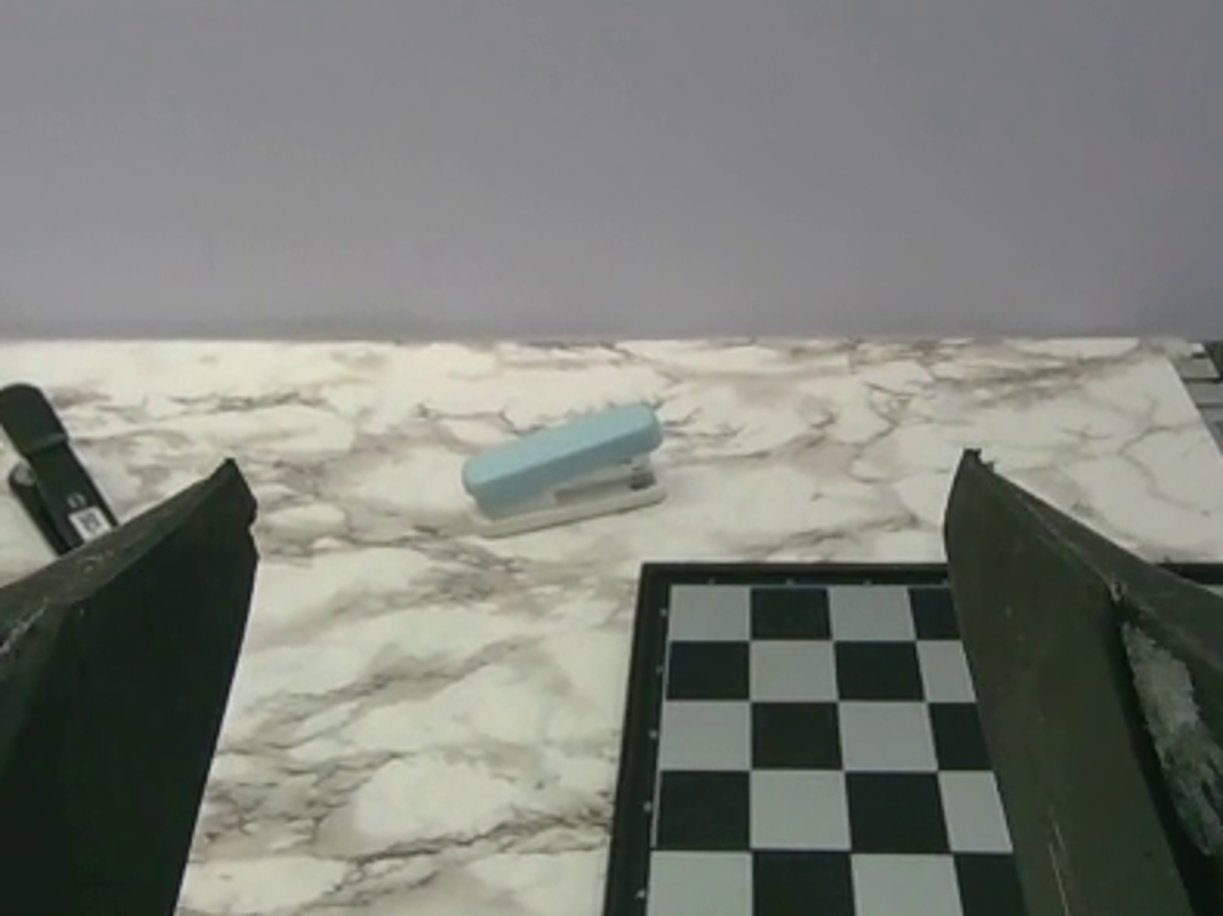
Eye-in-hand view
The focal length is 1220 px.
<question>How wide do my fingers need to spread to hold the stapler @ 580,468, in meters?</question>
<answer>Close to 0.053 meters.</answer>
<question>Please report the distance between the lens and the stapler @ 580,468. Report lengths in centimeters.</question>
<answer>Approximately 62.8 centimeters.</answer>
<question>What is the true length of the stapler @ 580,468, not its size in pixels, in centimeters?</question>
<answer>About 9.7 centimeters, I think.</answer>
